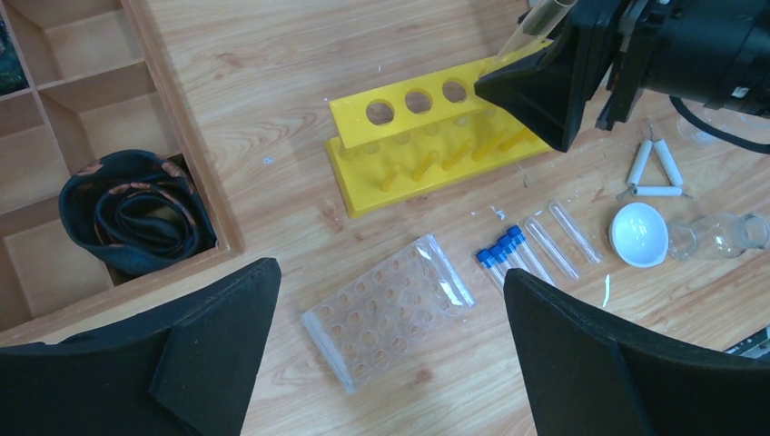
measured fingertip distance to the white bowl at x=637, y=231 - 35.8cm
